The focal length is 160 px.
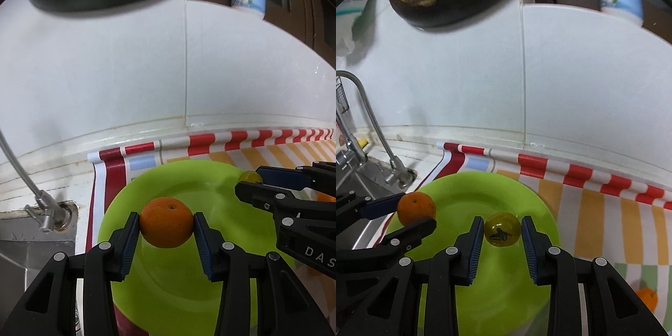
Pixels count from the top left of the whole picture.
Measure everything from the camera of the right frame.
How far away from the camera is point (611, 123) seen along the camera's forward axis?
16.6 cm

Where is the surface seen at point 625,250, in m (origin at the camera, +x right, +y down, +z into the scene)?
(0.157, 0.102, 0.139)

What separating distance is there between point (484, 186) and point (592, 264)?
0.174m

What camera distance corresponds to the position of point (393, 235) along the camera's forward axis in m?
0.089

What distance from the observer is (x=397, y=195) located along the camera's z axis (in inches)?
5.38

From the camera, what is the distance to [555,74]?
157 mm

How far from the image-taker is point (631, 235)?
0.151m

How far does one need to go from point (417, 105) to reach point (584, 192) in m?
0.333

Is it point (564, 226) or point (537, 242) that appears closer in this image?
point (537, 242)

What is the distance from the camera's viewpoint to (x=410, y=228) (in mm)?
103

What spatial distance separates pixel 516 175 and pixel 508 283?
6.24 inches

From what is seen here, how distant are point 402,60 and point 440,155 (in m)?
0.212

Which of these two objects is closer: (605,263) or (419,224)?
(605,263)

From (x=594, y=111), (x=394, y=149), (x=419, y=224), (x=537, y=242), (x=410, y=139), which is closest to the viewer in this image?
(x=537, y=242)

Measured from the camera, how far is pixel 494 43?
152 mm

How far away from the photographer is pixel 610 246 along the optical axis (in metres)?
0.148

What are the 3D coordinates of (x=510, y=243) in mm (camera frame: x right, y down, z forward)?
(6, 58, 113)
